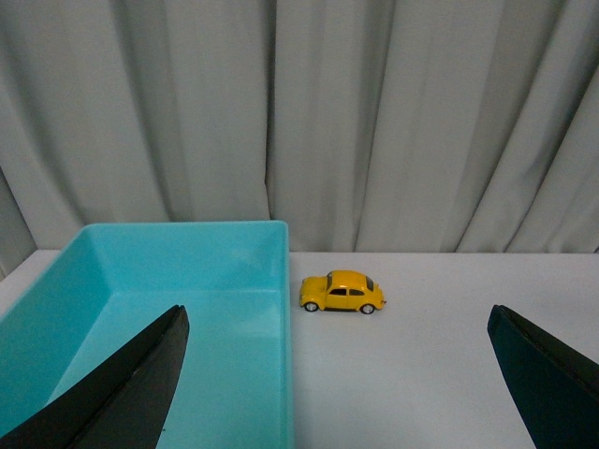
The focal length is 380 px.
Teleop check — nudging the hand 50 centimetres forward, would it still be short of the turquoise bin at [119, 275]? Answer: no
Where is the turquoise bin at [119, 275] left-right relative to the gripper fingers, and how far? Round it. Answer: 24 centimetres to the left, approximately.
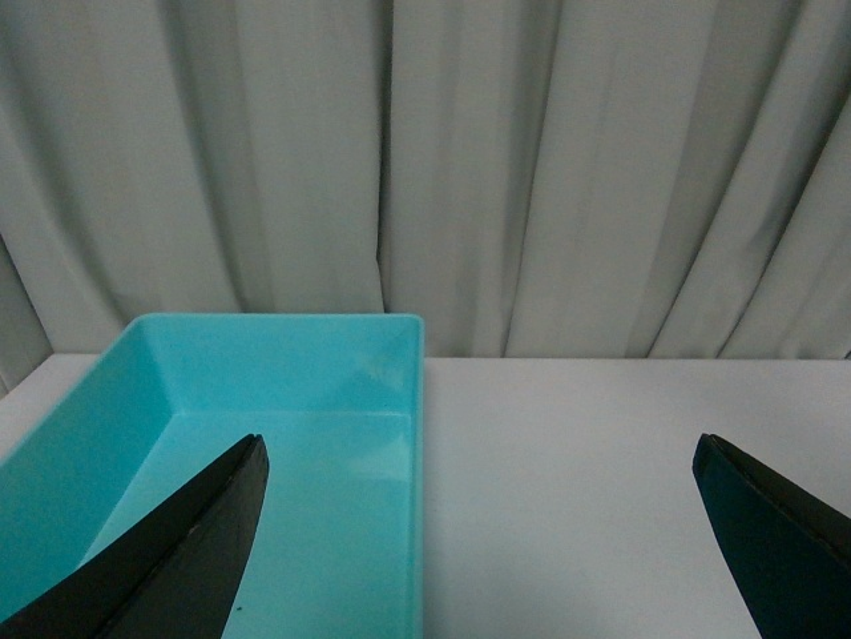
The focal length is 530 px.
Teleop check — nudging the hand 10 centimetres forward, would it still be short of the teal bin at [326, 385]? Answer: yes
Where is the teal bin at [326, 385] left-right relative to the gripper fingers, and how far? Round it. Answer: 10 centimetres to the left, approximately.
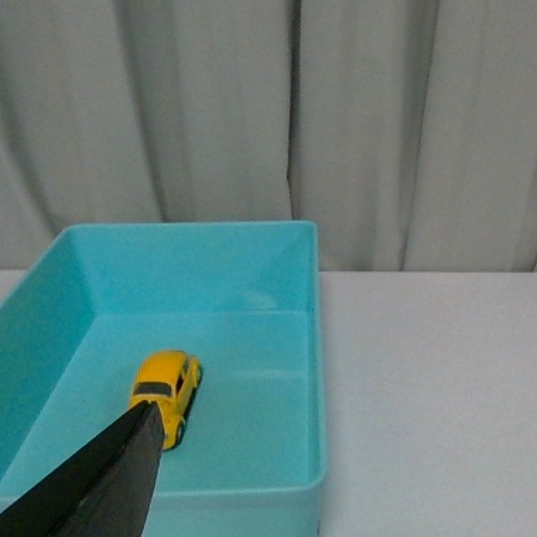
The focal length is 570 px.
Teleop check — nudging the hand 53 centimetres forward, would it still be short of the toy at [168, 378]? Answer: no
Where is the toy at [168, 378] left-right relative to the gripper fingers, and how far? Round it. Answer: 13 centimetres to the left, approximately.
